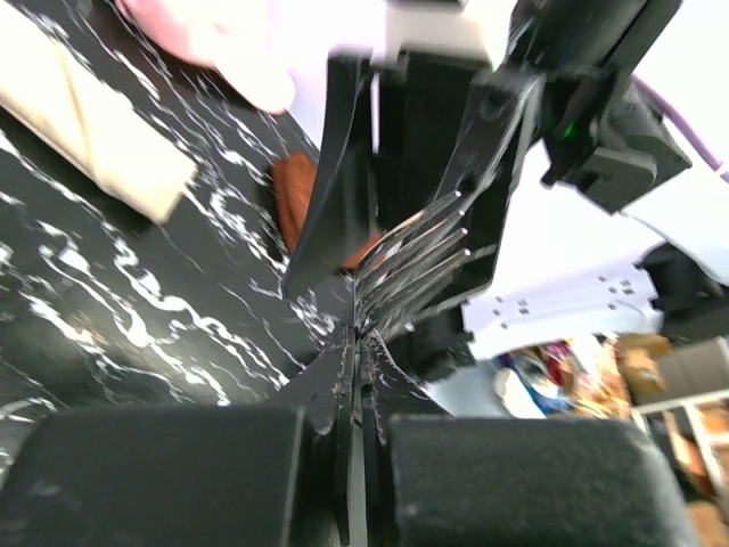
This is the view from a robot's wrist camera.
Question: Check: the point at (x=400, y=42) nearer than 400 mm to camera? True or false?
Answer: true

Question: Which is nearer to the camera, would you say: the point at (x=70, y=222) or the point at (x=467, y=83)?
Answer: the point at (x=467, y=83)

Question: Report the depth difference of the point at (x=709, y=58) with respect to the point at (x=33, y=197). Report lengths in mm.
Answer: 136 mm

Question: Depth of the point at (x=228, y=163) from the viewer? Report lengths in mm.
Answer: 533 mm

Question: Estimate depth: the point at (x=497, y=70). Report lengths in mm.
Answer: 185 mm

